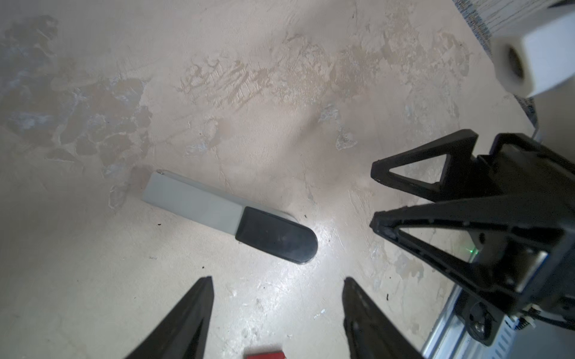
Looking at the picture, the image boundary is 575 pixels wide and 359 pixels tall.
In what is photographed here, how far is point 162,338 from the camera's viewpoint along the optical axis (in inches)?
2.41

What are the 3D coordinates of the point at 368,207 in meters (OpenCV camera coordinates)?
(0.116, 0.041, 0.253)

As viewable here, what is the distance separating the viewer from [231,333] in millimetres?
198

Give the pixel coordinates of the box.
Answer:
(264, 358)

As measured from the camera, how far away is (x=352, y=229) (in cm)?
24.4

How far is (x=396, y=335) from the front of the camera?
6.0 cm

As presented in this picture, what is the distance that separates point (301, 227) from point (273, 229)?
0.022m

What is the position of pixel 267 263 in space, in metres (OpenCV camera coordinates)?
(-0.009, 0.089, 0.213)

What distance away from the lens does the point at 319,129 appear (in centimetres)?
24.3

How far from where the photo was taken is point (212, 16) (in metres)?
0.220

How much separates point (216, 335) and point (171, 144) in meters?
0.179

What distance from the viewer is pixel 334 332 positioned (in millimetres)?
227

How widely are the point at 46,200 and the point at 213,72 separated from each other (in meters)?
0.181

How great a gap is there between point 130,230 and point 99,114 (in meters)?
0.103

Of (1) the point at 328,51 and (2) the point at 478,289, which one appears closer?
(2) the point at 478,289

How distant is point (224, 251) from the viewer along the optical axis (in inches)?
7.98

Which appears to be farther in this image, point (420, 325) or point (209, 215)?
point (420, 325)

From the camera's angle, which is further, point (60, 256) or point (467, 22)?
point (467, 22)
